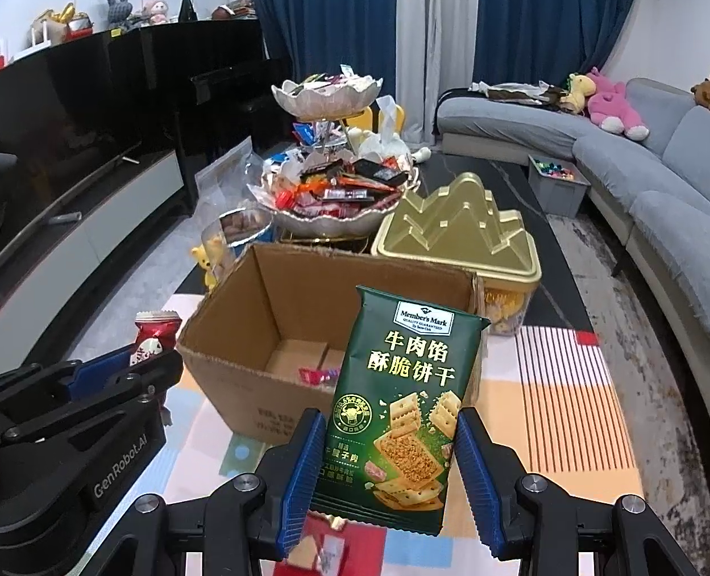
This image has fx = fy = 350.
Less than 4 m from the camera: is that where the surface at 351,25 is?
[1] Yes [2] No
Answer:
1
Give me the range from the camera to the surface at 509,501.
[1] 0.061 m [2] 0.186 m [3] 0.128 m [4] 0.088 m
Answer:
1
what is distance of the surface at 552,70 to the camera
[1] 3.995 m [2] 1.913 m
Answer:
2
Report the depth value at the surface at 409,311.
[1] 0.056 m [2] 0.026 m [3] 0.012 m [4] 0.122 m
Answer:
4
Calculate the distance from the surface at 409,311 to the surface at 509,501.
[1] 0.011 m [2] 0.073 m [3] 0.021 m [4] 0.040 m
Answer:
2
